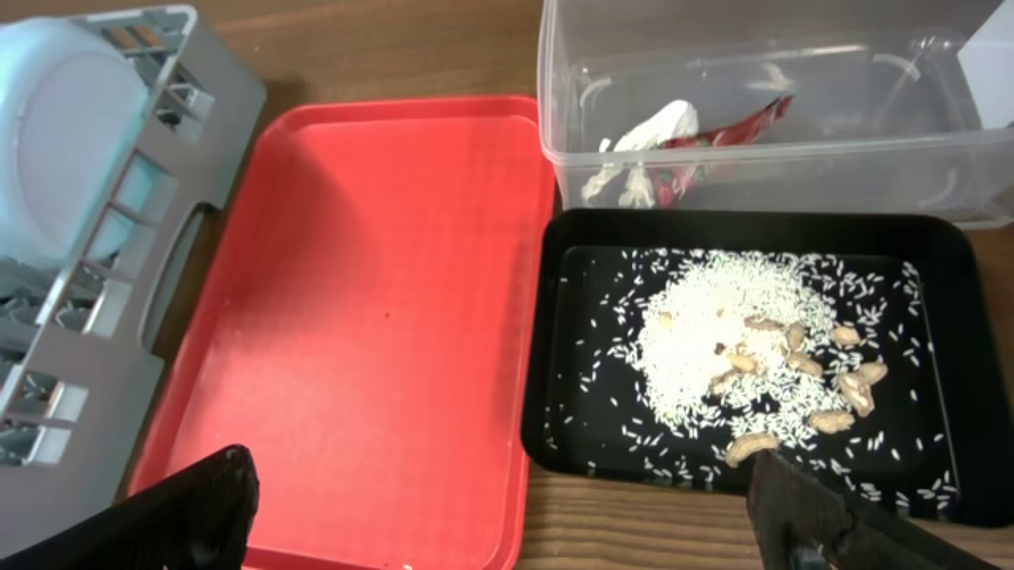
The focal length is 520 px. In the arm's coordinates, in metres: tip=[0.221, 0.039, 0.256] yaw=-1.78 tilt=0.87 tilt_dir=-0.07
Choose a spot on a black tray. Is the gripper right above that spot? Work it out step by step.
Black tray: at (572, 436)
Spot straight below the gripper: (570, 508)
Error right in the picture ≈ 0.004 m
Error up in the picture ≈ 0.046 m
Picture right, in the arm's axes = (cos(yaw), sin(yaw)) = (cos(-1.78), sin(-1.78)) = (-0.208, -0.978)
Picture up, in the arm's axes = (-sin(yaw), cos(yaw)) = (0.978, -0.208)
Move = error right × picture right + error up × picture up = 0.004 × (-0.208, -0.978) + 0.046 × (0.978, -0.208) = (0.044, -0.013) m
Goal = tip + move = (0.221, 0.039) + (0.044, -0.013) = (0.265, 0.026) m
Length of the move = √(0.044² + (-0.013)²) = 0.046 m
Lined up (within 0.02 m)? 0.046 ≥ 0.02, so no
